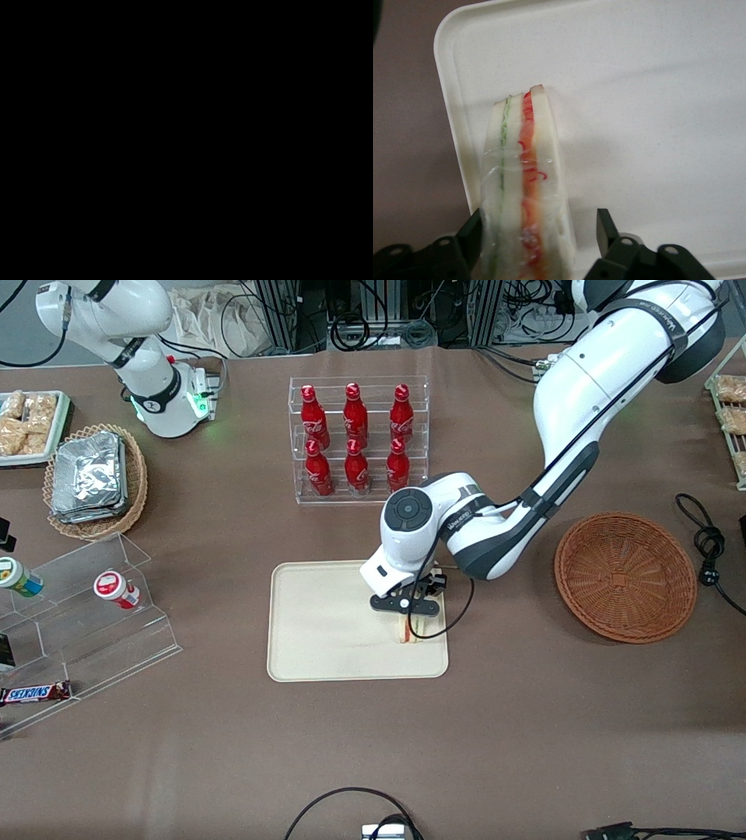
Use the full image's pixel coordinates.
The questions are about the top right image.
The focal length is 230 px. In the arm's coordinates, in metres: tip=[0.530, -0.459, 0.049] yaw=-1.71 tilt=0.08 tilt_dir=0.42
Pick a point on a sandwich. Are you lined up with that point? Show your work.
Sandwich: pixel (526, 187)
Spot straight below the gripper: (544, 215)
Offset right in the picture ≈ -0.006 m
Offset up in the picture ≈ 0.030 m
Picture right, in the arm's axes = (cos(yaw), sin(yaw)) = (cos(-1.71), sin(-1.71)) = (-0.139, -0.990)
Picture up, in the arm's axes = (-sin(yaw), cos(yaw)) = (0.990, -0.139)
Move = offset right × picture right + offset up × picture up = -0.006 × (-0.139, -0.990) + 0.030 × (0.990, -0.139) = (0.031, 0.002) m
New position = tip + move = (0.530, -0.459) + (0.031, 0.002) = (0.561, -0.457) m
Length of the move = √(0.031² + 0.002²) = 0.031 m
Lined up (within 0.02 m)? 0.031 ≥ 0.02, so no
